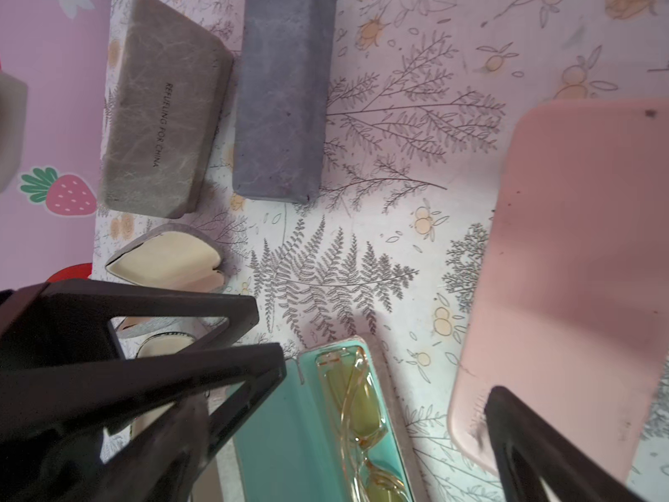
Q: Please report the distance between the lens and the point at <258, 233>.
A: 0.256 meters.
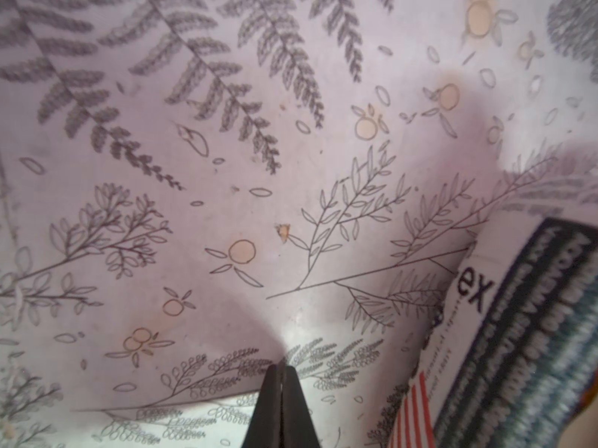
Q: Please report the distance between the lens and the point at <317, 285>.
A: 0.093 meters.
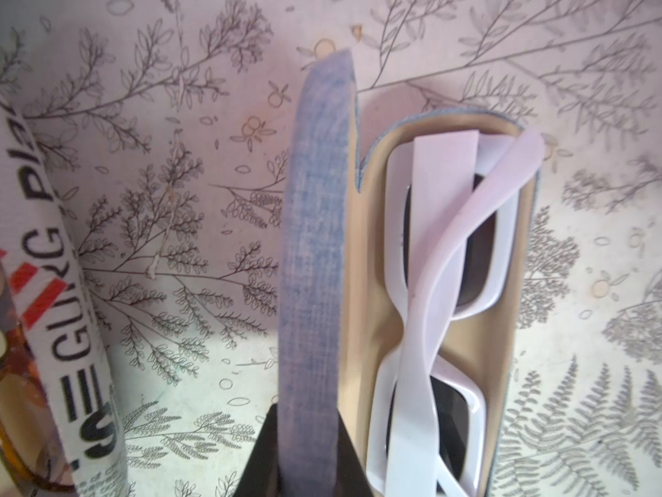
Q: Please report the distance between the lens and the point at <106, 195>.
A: 0.117 meters.
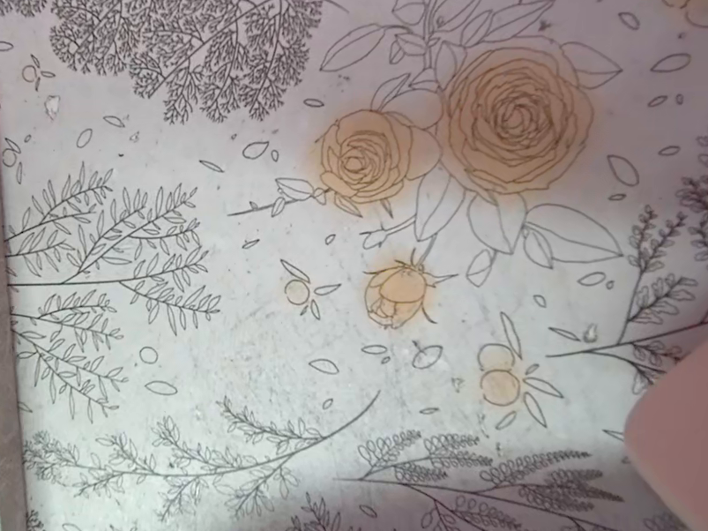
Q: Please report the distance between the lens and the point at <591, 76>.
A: 0.192 meters.
